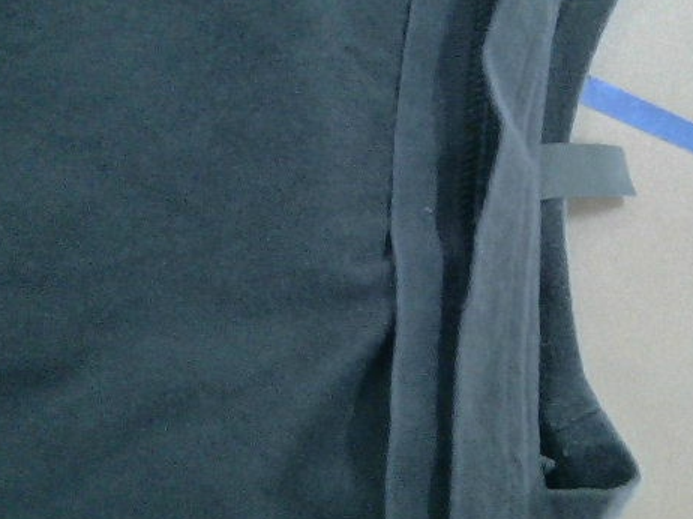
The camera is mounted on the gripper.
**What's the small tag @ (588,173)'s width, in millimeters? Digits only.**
16

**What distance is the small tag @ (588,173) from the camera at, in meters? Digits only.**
0.204

